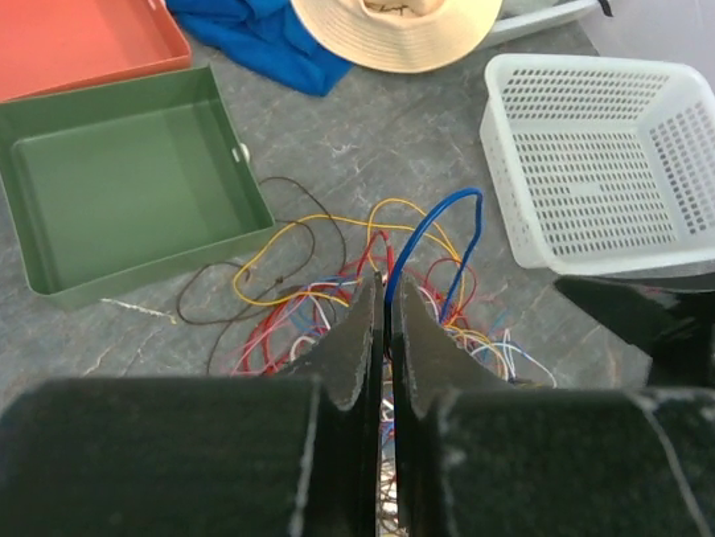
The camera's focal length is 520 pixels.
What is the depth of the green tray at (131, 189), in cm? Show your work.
Real size ~ 19.1 cm
Edges: (105, 85), (158, 280)
Apparent size = sqrt((158 - 105)**2 + (280 - 85)**2) = 202 px
Distance = focal length * real size / apparent size = 520 * 19.1 / 202 = 49.2 cm
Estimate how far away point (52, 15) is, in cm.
54.6
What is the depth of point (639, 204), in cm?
70.7
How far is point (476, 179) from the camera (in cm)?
64.4
